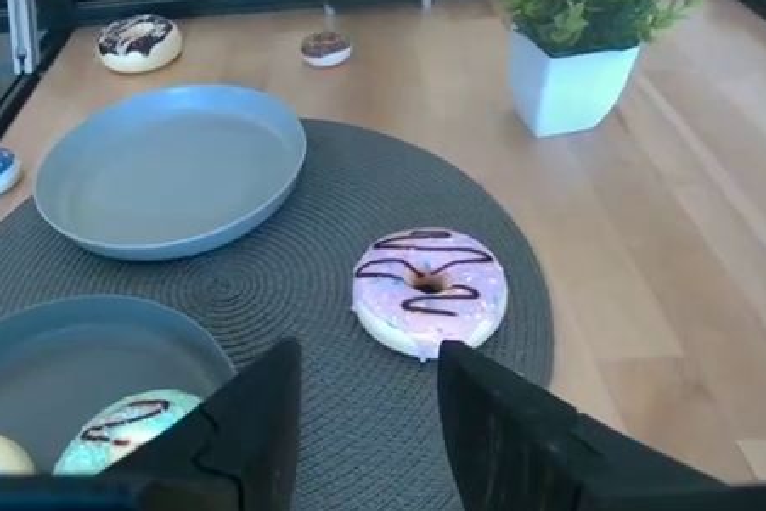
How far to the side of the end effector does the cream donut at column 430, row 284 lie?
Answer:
5 centimeters to the right
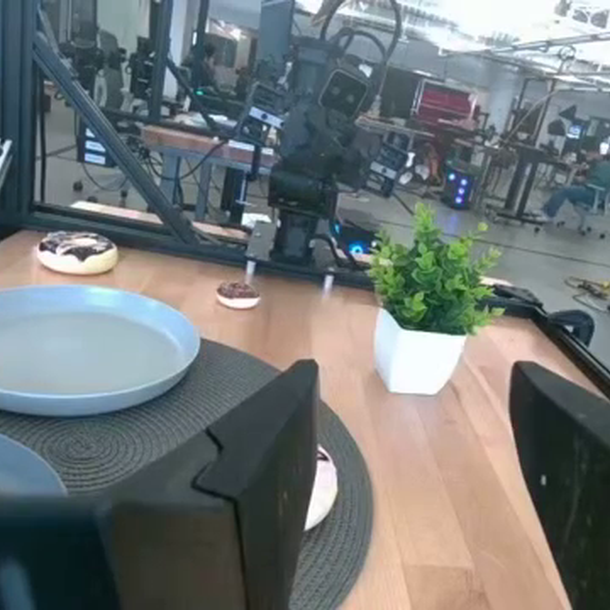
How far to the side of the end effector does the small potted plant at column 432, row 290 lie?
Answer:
6 centimeters to the right
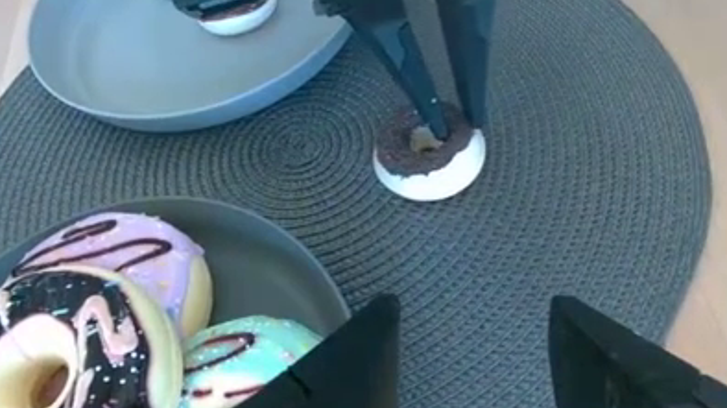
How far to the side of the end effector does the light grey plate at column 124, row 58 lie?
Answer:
18 centimeters to the left
